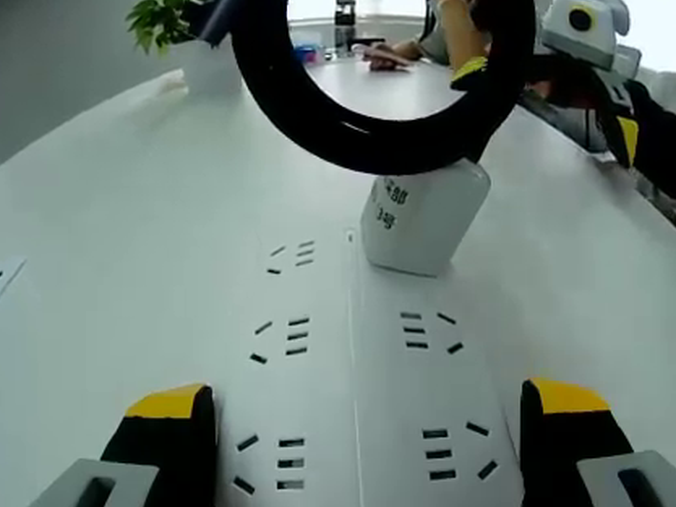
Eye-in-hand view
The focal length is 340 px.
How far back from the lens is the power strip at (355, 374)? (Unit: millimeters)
106 mm

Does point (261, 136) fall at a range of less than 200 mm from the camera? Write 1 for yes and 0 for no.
0

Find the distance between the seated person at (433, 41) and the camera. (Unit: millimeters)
806 mm

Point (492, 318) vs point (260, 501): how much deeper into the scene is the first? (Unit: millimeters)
85 mm

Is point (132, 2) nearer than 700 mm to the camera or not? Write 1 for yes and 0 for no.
0

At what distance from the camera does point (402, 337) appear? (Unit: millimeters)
118 mm

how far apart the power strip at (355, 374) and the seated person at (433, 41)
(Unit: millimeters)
980 mm

